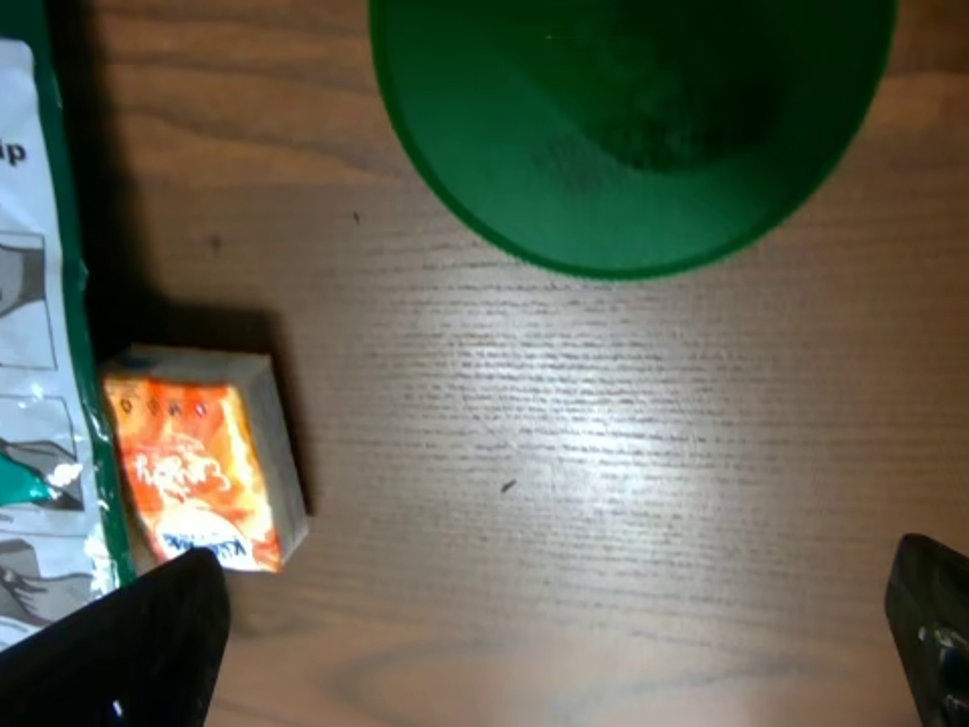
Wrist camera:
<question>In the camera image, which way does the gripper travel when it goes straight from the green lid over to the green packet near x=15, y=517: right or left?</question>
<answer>Left.</answer>
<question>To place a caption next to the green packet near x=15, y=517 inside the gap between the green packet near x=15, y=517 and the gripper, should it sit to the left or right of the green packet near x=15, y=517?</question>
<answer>Right.</answer>
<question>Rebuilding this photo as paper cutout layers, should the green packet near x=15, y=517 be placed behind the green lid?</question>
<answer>Yes.</answer>
